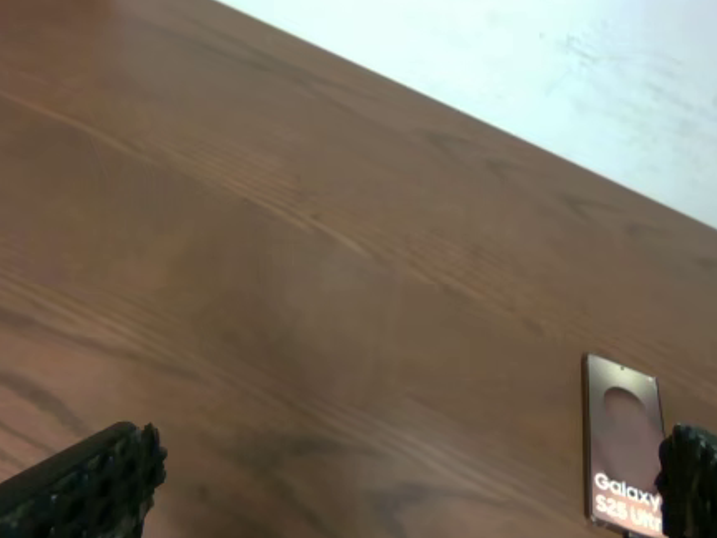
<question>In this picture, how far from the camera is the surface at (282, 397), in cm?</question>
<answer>approx. 40 centimetres</answer>
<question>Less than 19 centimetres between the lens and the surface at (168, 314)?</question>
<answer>no</answer>
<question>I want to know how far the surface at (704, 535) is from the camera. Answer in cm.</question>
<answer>approx. 8 centimetres</answer>
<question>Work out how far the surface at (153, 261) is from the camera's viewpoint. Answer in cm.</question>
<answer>approx. 46 centimetres</answer>
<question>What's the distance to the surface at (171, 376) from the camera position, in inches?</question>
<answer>approx. 16 inches</answer>
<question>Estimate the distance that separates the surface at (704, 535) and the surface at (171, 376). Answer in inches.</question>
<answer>approx. 14 inches</answer>
